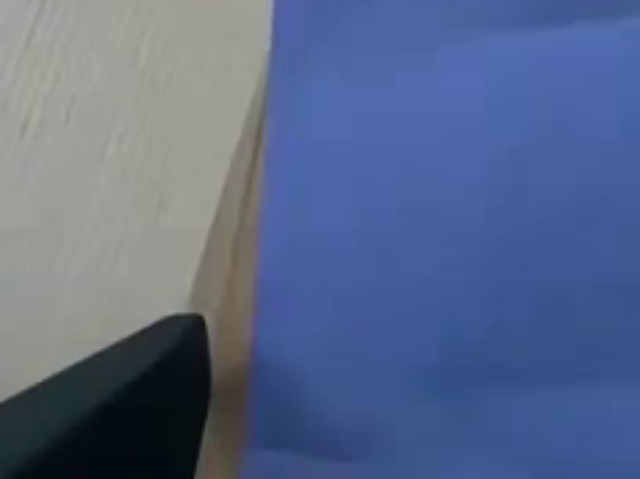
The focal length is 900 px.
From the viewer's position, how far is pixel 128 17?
119mm

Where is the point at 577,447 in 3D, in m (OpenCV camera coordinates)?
(0.030, 0.024, 0.101)

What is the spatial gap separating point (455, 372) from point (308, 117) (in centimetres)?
3.6

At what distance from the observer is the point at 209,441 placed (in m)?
0.111

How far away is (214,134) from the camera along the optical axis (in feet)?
0.378

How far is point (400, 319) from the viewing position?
0.106 m

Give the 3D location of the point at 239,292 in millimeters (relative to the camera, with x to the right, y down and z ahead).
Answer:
(-9, 6, 112)

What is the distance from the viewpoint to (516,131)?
0.349ft

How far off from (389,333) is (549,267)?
20 mm

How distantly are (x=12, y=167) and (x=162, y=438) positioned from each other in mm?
44

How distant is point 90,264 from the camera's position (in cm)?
11.6

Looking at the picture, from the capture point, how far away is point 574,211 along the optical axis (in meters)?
0.104

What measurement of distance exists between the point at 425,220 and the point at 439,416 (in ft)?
0.076

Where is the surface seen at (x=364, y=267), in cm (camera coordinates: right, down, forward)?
(0.6, 0.3, 10.8)

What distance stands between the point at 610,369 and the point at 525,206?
0.022 m

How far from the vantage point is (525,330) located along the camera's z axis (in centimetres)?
10.3

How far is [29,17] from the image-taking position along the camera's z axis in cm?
12.1

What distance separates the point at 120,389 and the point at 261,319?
26mm
